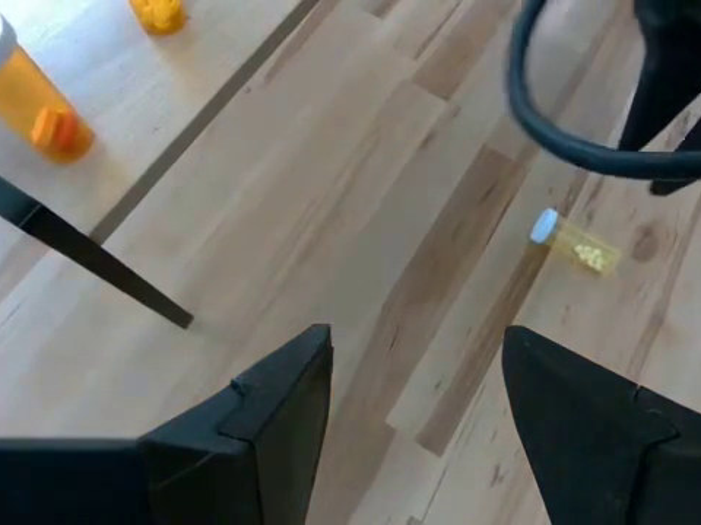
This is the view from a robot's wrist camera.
Question: Which is closer to the camera if you compare the spot at [581, 445] and the spot at [183, 355]?
A: the spot at [183, 355]
B: the spot at [581, 445]
Answer: B

Question: Need the closer of the spot at [218, 130] and the spot at [555, 413] to the camera.
A: the spot at [555, 413]
B: the spot at [218, 130]
Answer: A

Question: Say whether the spot at [273, 171] is located less than 20 cm from the camera that shot this.
A: No
B: Yes
Answer: A

Question: Looking at this photo, what's the depth of the spot at [53, 270]?
A: 17.1 cm
B: 34.9 cm
Answer: B

Question: Depth of the spot at [634, 190] from the viewer?
A: 37.4 cm
B: 62.6 cm
Answer: A

